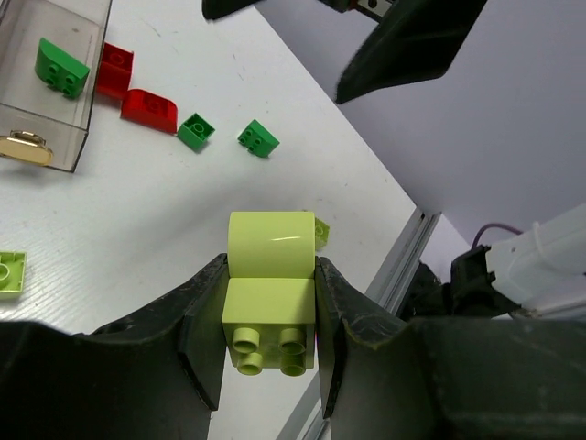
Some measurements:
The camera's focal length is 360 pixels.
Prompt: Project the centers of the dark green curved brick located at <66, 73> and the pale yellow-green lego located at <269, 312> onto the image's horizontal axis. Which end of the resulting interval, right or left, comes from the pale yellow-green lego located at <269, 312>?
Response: right

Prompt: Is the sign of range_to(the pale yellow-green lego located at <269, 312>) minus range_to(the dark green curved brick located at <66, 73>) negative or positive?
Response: negative

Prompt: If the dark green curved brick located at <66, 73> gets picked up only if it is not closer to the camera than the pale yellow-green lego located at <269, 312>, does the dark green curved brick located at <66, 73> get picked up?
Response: yes

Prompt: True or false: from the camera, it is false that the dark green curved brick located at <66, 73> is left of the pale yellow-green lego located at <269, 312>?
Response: false

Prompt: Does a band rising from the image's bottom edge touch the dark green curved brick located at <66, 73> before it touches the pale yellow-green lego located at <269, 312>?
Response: no

